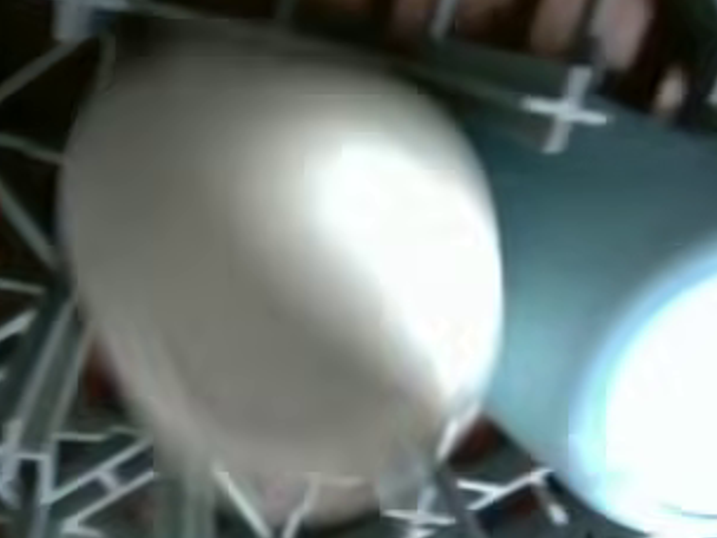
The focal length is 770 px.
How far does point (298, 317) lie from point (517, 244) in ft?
0.207

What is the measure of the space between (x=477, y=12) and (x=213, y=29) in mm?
68

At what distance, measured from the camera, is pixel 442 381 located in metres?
0.116

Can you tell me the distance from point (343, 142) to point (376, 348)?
3.0cm

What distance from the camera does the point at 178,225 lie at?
0.105m

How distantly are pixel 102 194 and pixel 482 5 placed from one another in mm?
125

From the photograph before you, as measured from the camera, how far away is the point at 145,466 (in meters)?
0.219

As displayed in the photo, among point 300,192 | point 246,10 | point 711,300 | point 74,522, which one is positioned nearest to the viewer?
point 300,192

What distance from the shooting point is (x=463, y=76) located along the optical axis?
0.582 feet

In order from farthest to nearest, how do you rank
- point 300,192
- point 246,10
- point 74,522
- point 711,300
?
1. point 74,522
2. point 246,10
3. point 711,300
4. point 300,192

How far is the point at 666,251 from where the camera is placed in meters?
0.137

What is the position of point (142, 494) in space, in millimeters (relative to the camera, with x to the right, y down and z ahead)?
(-67, 70, 229)

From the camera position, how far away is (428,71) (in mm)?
185

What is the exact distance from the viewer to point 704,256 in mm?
133

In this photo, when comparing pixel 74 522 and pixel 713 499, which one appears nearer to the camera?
pixel 713 499

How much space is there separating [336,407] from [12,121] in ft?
0.390

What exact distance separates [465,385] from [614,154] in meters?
0.068

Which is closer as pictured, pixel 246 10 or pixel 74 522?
pixel 246 10

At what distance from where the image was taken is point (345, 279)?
108 millimetres

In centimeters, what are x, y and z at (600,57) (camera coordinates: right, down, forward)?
(6.2, -5.6, 21.8)

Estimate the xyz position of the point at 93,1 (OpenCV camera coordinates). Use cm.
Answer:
(-6.1, -6.2, 16.9)

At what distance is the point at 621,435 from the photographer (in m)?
0.138

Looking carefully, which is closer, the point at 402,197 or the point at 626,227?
the point at 402,197
